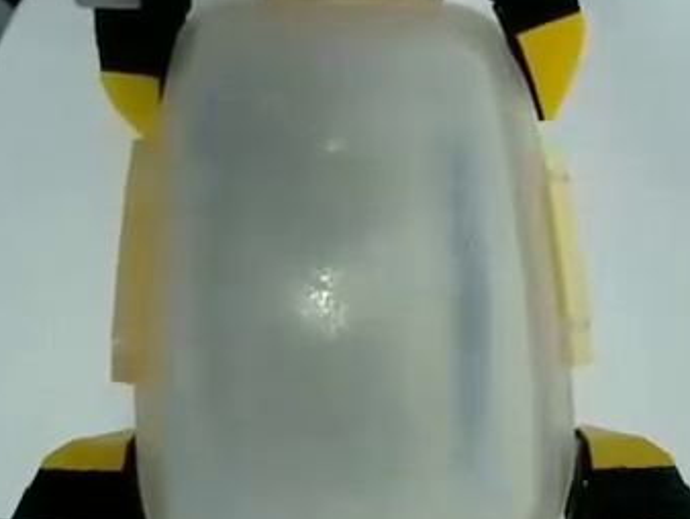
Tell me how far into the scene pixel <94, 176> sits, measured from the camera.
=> about 17.2 cm
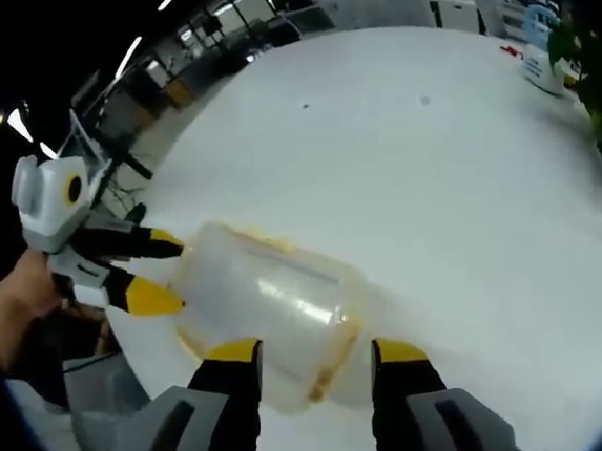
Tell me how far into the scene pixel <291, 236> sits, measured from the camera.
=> about 24.9 cm
